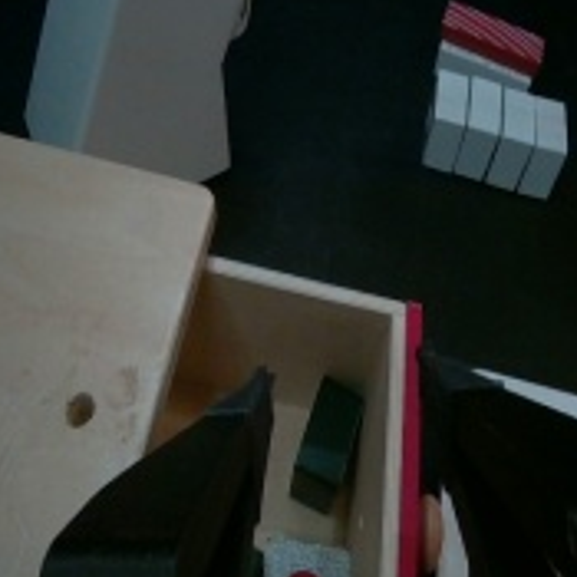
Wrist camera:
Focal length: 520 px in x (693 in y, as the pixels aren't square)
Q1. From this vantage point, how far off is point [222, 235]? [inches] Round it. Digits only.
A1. 12

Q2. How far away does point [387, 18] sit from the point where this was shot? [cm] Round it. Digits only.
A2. 39

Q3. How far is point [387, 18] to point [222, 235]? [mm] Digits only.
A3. 194

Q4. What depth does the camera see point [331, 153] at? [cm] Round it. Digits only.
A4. 33

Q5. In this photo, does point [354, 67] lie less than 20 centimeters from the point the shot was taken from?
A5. No.

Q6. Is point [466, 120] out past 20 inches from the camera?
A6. No.

